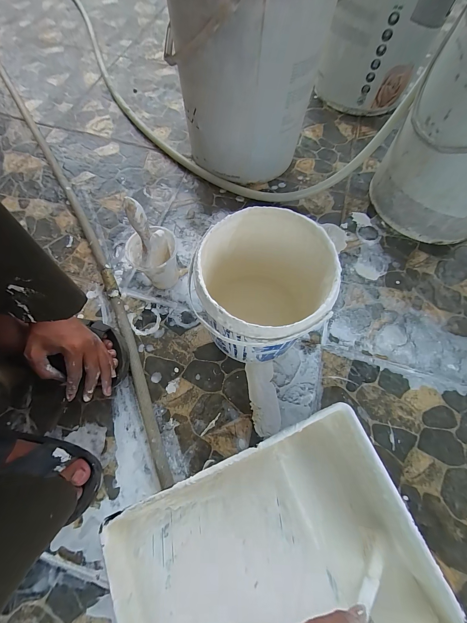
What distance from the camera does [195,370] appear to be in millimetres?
447

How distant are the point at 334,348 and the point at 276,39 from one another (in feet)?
1.659

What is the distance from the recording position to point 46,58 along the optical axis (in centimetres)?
80.6

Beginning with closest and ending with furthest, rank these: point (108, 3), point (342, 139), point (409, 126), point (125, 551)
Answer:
point (125, 551) < point (409, 126) < point (342, 139) < point (108, 3)

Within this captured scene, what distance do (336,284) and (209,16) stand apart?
0.422 metres

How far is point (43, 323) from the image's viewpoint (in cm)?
36.4

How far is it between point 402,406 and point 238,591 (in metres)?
0.353

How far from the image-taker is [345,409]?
13.80 inches

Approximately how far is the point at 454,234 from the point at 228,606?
0.723 metres

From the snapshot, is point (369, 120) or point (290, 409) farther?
point (369, 120)

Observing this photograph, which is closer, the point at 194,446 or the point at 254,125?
the point at 194,446

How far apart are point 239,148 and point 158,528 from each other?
2.289ft

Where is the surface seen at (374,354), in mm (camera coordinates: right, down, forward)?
(256, 78, 458)

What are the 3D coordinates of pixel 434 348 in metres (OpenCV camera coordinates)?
(0.369, 0.068, 0.462)

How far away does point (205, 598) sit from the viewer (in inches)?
12.13

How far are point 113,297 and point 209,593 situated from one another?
45.6 cm

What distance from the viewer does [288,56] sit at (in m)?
0.408

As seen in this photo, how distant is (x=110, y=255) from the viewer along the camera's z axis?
0.539 metres

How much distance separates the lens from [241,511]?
1.112ft

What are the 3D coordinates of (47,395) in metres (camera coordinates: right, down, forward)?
(-0.317, 0.142, 0.428)

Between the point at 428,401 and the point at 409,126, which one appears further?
the point at 409,126

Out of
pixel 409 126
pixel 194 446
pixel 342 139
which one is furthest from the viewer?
pixel 342 139

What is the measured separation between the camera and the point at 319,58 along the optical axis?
42.3 cm
